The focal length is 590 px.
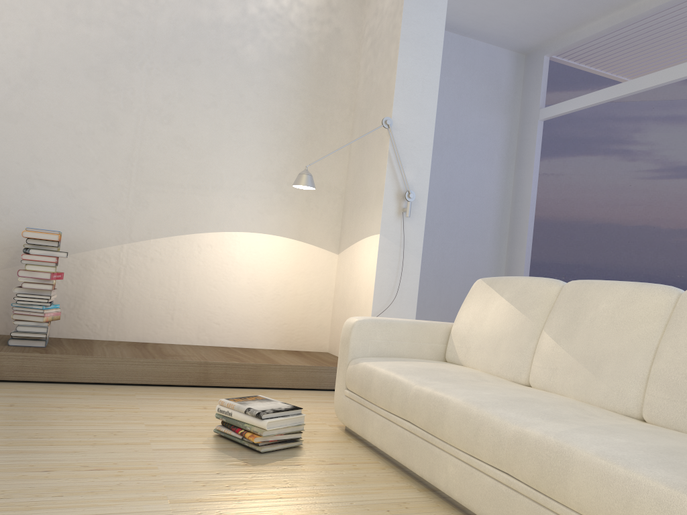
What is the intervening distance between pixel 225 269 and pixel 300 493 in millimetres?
2562

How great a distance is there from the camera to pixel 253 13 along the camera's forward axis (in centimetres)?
447

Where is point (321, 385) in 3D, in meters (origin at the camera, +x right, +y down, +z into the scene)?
(-0.14, 0.85, 3.94)

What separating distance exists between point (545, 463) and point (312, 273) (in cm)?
315

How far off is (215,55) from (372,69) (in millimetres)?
1177

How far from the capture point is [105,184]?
13.4ft

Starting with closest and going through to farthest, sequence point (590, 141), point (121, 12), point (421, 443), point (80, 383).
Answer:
point (421, 443)
point (80, 383)
point (121, 12)
point (590, 141)

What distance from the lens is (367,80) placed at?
4591 millimetres

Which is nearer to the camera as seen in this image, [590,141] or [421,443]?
[421,443]

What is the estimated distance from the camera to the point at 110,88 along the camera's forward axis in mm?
4082

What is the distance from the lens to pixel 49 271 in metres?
3.55

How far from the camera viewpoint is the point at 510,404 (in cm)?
203

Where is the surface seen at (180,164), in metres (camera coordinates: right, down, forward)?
(-1.17, -0.67, 4.27)

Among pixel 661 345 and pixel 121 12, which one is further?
pixel 121 12

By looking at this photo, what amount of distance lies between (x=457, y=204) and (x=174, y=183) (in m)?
3.40

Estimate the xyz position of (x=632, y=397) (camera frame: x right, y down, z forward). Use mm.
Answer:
(1016, 495, 2093)

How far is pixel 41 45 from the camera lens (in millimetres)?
3916

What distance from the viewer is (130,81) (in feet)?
13.6

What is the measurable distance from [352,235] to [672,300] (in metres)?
2.65

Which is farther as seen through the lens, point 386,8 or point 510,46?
point 510,46

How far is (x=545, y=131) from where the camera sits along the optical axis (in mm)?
9871

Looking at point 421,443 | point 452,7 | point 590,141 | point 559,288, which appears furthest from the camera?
point 590,141

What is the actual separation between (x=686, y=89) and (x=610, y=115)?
4.03 feet
